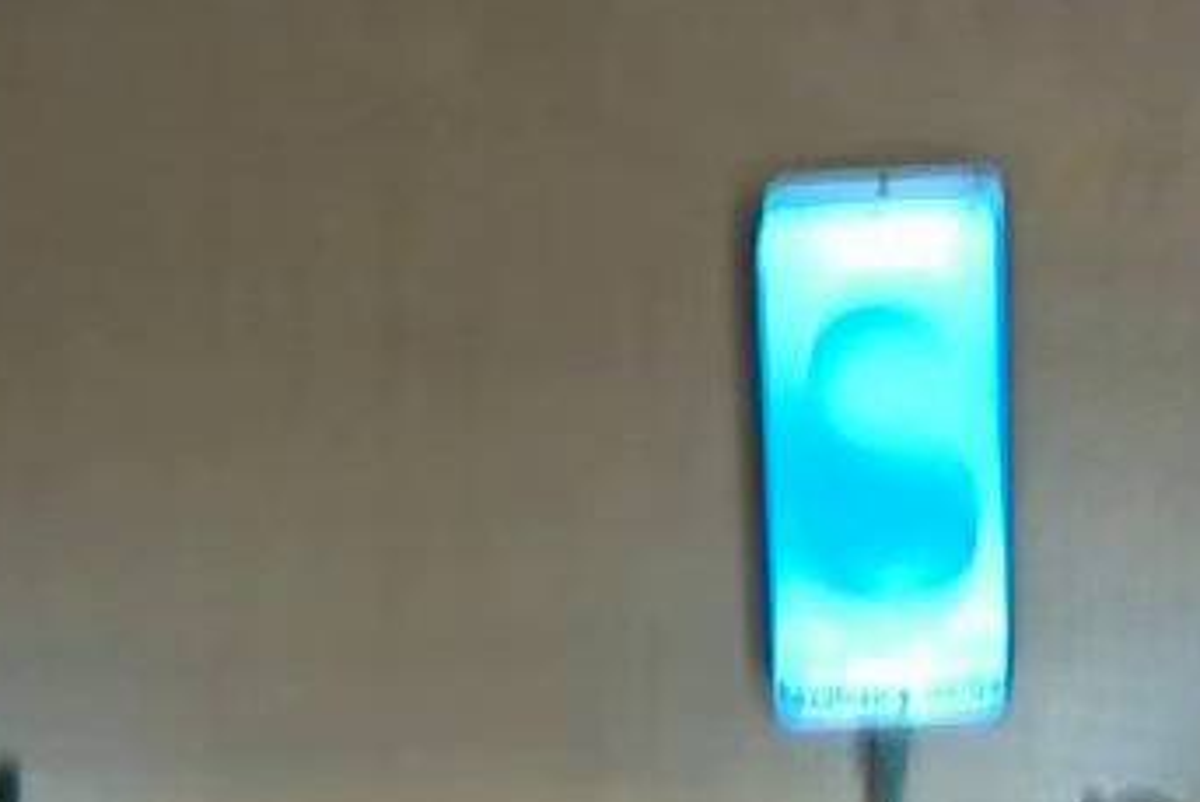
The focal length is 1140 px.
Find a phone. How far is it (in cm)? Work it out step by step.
Location: (883, 243)
Edges: (878, 171), (889, 727)
Span in pixels = √((889 − 878)² + (727 − 171)²) = 556 px
Actual span ≈ 17.2 cm
Depth = focal length × actual span / span in pixels = 1140 × 17.2 / 556 = 35.3 cm
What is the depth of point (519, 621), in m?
0.357
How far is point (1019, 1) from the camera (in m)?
0.348
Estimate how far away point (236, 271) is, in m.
0.348
